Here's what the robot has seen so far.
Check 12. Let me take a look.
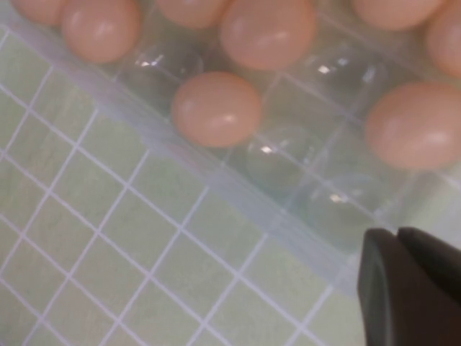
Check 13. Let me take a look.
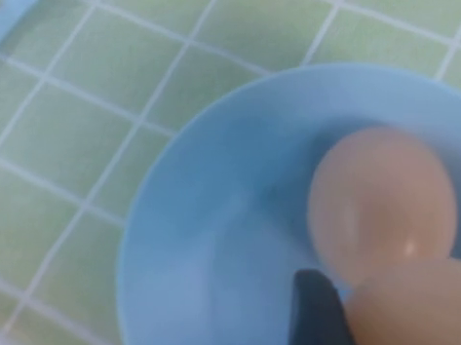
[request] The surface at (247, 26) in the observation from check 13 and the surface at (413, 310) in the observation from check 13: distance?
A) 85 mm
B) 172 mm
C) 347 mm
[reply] B
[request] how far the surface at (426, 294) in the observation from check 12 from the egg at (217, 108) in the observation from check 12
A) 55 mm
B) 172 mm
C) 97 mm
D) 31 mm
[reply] B
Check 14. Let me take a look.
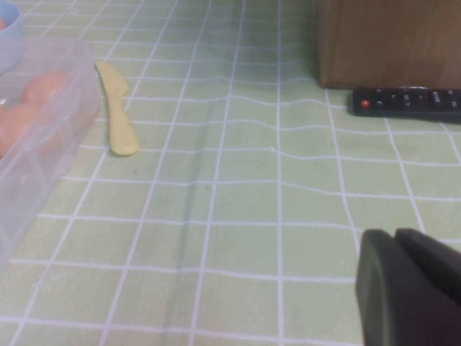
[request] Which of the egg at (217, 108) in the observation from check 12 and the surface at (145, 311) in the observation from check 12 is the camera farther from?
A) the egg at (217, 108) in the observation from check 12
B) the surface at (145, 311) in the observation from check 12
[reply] B
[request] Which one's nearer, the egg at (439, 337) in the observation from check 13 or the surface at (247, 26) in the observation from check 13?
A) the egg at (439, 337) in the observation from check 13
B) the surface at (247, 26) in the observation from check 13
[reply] A
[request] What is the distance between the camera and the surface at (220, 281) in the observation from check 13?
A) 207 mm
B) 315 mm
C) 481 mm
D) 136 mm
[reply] A
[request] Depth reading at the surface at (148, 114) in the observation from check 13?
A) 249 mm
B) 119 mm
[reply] A
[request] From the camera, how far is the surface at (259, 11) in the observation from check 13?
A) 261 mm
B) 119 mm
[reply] A
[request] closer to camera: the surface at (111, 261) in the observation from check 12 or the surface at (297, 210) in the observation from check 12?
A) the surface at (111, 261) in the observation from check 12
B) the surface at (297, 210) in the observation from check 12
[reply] B
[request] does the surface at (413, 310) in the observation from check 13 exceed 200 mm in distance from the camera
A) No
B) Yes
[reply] A
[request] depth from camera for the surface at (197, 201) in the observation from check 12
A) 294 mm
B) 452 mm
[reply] A
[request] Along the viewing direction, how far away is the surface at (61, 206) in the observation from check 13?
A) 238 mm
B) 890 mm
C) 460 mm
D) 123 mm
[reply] A
